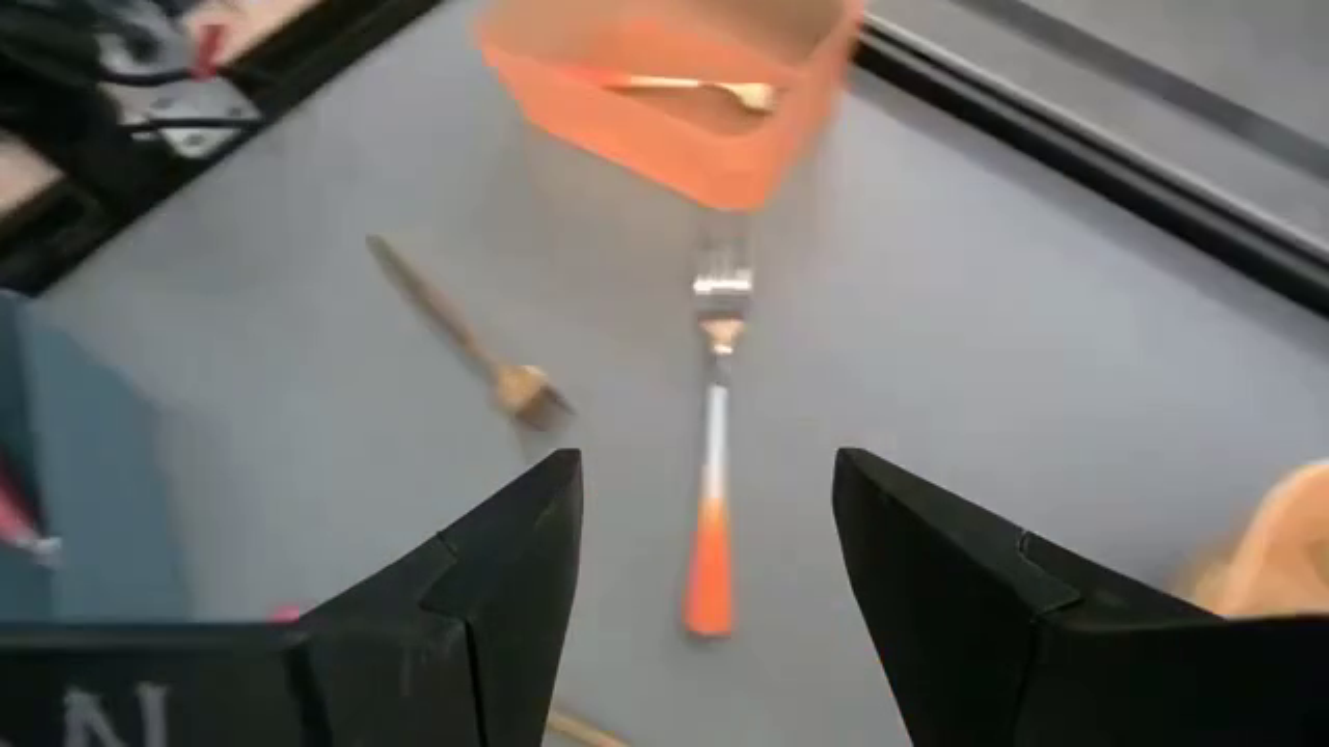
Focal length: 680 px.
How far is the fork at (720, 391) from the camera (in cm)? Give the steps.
Real span: about 19.9 cm
Endpoints: (714, 636), (724, 237)
Span in pixels = sqrt((724 - 714)^2 + (636 - 237)^2) = 399 px
Depth = focal length * real span / span in pixels = 680 * 19.9 / 399 = 33.9 cm
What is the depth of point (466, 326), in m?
0.363
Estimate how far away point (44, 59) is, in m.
0.349
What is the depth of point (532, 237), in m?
0.383
